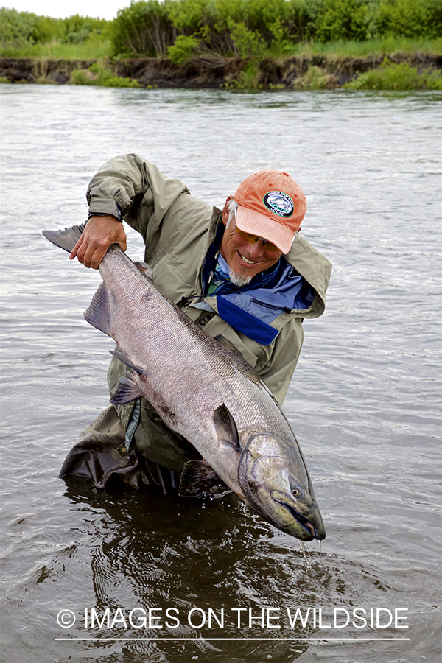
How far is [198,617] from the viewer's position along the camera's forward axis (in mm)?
2965

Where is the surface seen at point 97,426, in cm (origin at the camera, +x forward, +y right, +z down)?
(399, -70, 54)

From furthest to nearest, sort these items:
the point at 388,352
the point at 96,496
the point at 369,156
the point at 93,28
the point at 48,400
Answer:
the point at 93,28, the point at 369,156, the point at 388,352, the point at 48,400, the point at 96,496

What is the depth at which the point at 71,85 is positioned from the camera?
42.5 m

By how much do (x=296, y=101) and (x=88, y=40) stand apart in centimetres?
3745

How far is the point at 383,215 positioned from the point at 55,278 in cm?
510

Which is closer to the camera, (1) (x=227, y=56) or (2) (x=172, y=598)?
(2) (x=172, y=598)

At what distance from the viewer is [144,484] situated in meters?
3.92

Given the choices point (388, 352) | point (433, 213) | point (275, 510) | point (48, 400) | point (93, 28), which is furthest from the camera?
point (93, 28)

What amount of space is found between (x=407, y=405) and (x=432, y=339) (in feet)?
4.35

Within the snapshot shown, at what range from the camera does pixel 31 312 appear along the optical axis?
643 cm

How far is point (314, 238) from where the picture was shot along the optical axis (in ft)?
29.8

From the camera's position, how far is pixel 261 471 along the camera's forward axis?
2637 millimetres

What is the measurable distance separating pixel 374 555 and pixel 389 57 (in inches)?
1420

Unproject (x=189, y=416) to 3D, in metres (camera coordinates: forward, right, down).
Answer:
(2.93, -0.13, 0.35)

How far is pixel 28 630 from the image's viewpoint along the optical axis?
9.33 feet

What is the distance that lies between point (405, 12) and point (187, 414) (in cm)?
4241

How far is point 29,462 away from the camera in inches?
161

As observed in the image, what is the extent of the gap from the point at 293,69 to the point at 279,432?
129 ft

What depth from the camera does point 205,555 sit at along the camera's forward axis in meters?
3.39

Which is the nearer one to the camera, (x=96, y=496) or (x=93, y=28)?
(x=96, y=496)

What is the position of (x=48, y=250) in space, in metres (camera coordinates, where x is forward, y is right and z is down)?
(8.38, -2.05, -0.96)

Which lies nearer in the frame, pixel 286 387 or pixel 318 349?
pixel 286 387
